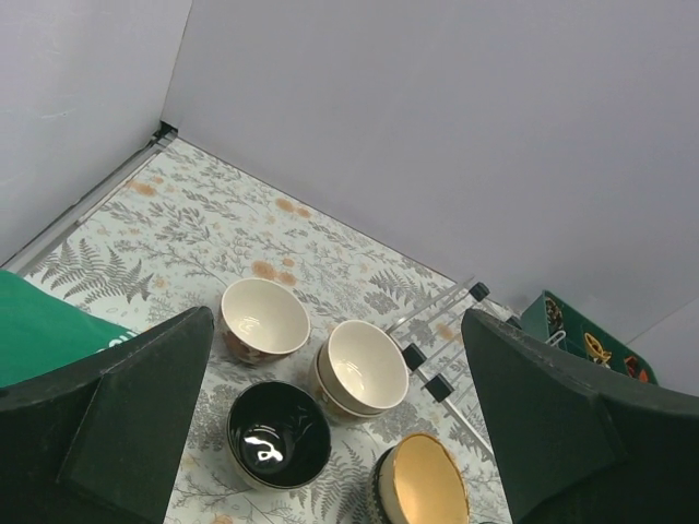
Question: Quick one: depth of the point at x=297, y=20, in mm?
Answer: approximately 708 mm

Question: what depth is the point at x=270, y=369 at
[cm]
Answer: approximately 54.6 cm

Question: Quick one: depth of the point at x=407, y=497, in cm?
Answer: approximately 47.8 cm

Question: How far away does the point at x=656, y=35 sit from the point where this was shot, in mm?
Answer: approximately 679 mm

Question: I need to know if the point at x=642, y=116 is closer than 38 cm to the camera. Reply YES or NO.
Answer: NO

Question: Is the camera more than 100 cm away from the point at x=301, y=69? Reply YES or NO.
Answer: NO

